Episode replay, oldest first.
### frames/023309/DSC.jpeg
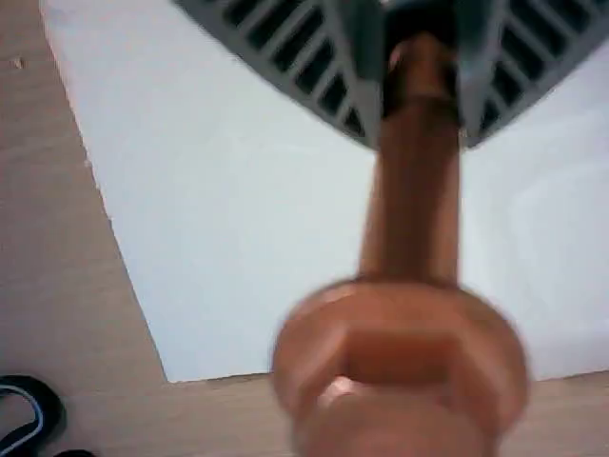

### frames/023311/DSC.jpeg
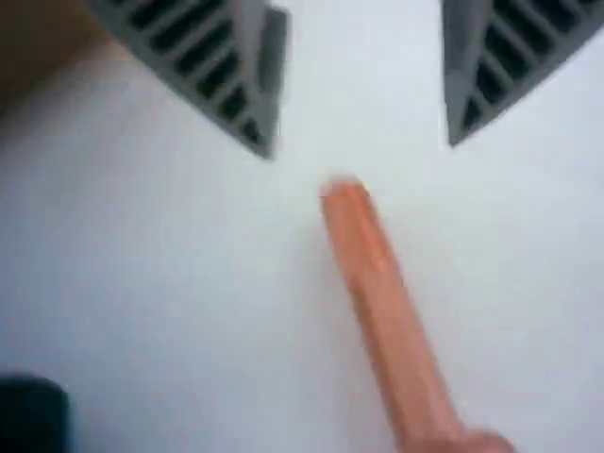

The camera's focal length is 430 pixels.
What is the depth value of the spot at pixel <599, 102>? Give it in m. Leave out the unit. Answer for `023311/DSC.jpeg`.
0.150
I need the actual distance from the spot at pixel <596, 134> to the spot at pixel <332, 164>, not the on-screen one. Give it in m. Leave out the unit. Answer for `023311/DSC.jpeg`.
0.096
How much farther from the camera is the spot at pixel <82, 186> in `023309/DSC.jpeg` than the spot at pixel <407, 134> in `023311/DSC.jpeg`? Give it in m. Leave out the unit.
0.080
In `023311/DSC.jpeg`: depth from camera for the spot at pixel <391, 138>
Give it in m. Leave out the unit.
0.158
